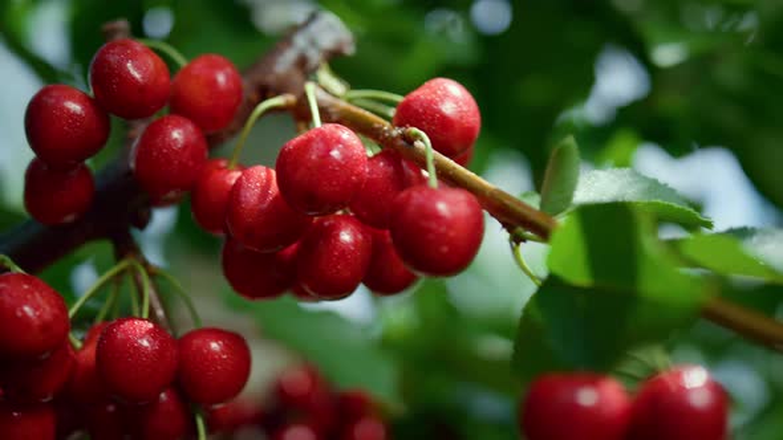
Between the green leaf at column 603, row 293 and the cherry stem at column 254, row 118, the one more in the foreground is the green leaf.
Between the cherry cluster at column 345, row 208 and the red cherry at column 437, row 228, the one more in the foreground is the red cherry.
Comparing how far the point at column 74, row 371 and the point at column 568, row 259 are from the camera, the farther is the point at column 74, row 371.
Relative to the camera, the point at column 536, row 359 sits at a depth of 27.5 cm.
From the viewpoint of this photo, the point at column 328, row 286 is 31.0 cm away.
